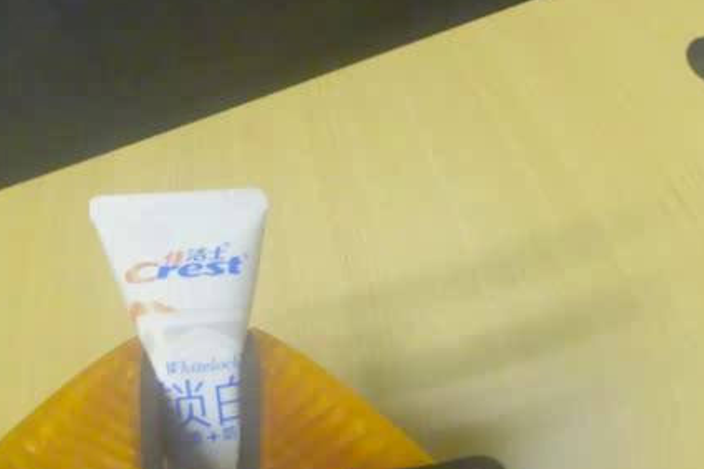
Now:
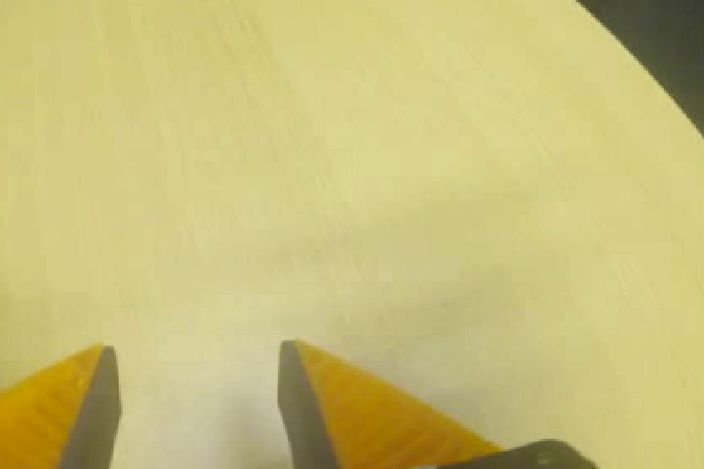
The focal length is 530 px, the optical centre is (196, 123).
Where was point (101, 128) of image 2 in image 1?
[588, 304]
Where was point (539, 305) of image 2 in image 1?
out of view
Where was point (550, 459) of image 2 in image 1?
on the gripper
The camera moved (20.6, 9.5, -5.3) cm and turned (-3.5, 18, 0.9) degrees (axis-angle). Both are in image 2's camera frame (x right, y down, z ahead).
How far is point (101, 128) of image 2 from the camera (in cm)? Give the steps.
Same point in image 1: (588, 304)
Lens distortion: too large to triangulate
Depth: about 34.4 cm
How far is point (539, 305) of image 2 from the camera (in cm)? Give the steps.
Same point in image 1: out of view, so can't triangulate
Depth: about 20.0 cm
